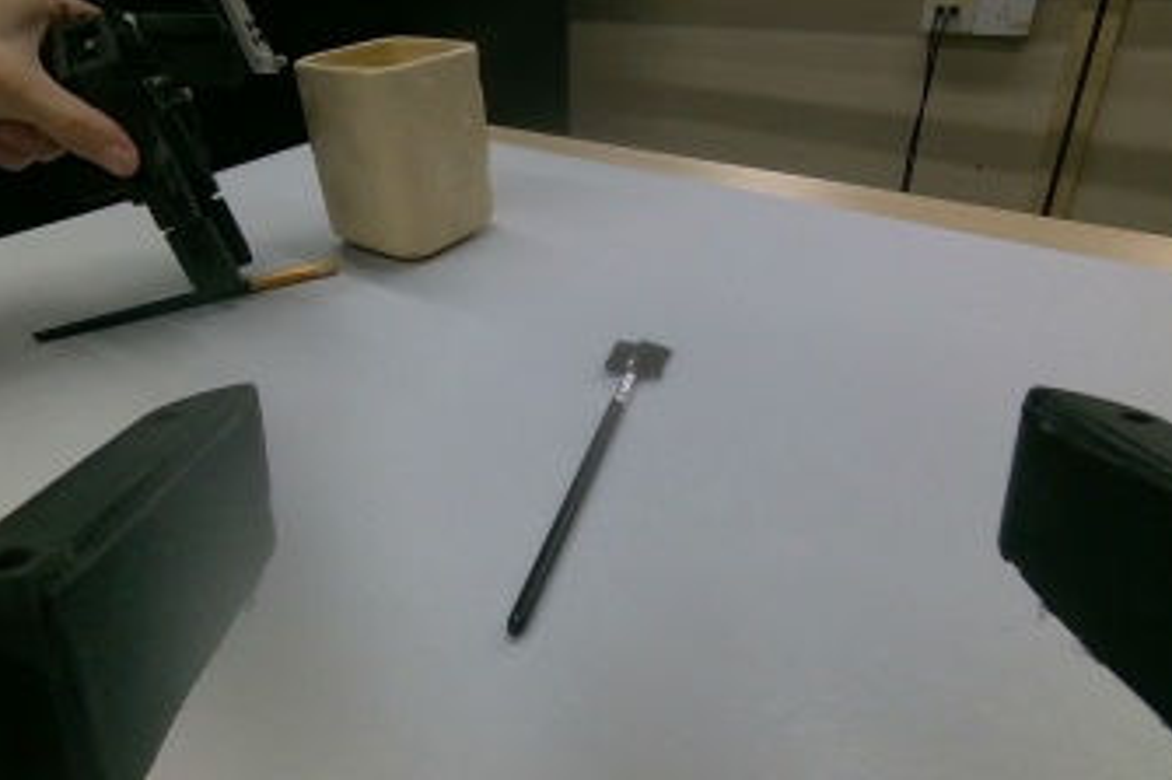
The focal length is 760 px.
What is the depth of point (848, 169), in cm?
151.3
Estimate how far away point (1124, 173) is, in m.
1.265
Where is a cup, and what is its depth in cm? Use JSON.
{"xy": [390, 89], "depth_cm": 39.0}
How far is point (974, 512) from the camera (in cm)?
24.7
